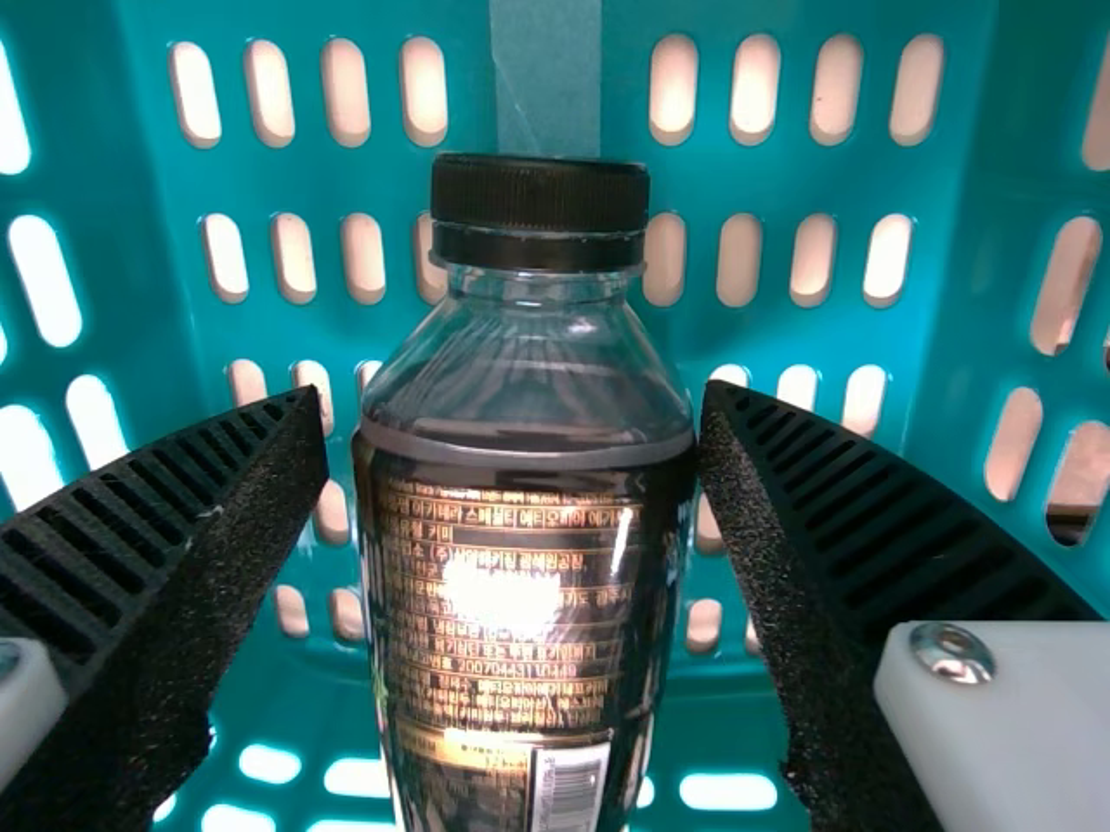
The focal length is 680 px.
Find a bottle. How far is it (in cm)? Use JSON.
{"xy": [526, 434], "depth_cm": 10.4}
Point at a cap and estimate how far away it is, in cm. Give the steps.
Location: (507, 212)
Endpoints: (430, 208), (646, 220)
Size in the image = √((646 − 430)² + (220 − 208)²) = 216 px
Actual size ≈ 3.6 cm
Distance from the camera = focal length × actual size ÷ size in the image = 680 × 3.6 ÷ 216 = 11.3 cm
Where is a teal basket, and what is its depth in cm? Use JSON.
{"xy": [899, 226], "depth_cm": 15.7}
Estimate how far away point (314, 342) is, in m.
0.172
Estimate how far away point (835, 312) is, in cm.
16.5
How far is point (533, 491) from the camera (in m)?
0.104
